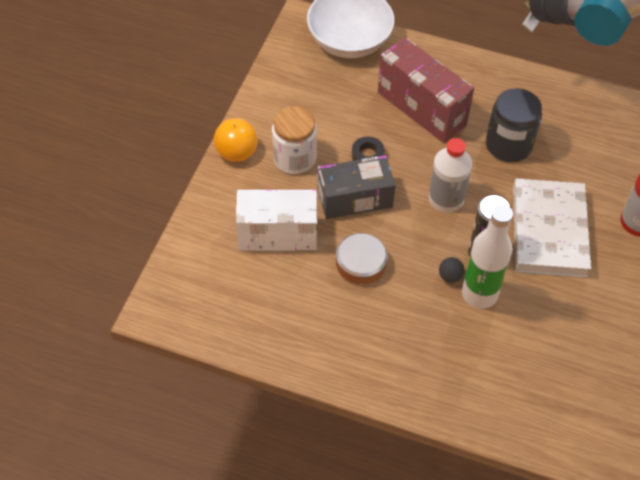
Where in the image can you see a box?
(356, 187)

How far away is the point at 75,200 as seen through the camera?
2.574 m

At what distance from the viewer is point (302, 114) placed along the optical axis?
179.7 cm

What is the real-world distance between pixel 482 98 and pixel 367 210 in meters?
0.343

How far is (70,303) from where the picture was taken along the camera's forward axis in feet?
7.921

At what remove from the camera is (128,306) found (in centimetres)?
170.5

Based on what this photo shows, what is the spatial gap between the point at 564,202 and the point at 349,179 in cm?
37.3

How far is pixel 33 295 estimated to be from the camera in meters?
2.425

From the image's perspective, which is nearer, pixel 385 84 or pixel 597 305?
pixel 597 305

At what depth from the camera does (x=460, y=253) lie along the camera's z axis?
69.64 inches

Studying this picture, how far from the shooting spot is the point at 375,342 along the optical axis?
167.4 cm

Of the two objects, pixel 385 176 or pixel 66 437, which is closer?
pixel 385 176

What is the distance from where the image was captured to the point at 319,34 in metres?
2.019

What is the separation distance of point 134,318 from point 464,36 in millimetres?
1552

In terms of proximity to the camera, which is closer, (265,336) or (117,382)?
(265,336)

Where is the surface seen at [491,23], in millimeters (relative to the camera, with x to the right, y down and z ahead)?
(479, -605, 2922)

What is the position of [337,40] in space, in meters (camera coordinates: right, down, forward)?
(0.034, -0.387, 2.031)

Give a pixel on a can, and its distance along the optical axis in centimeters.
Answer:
(361,258), 172.0 centimeters

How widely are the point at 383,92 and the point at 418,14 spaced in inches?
42.00
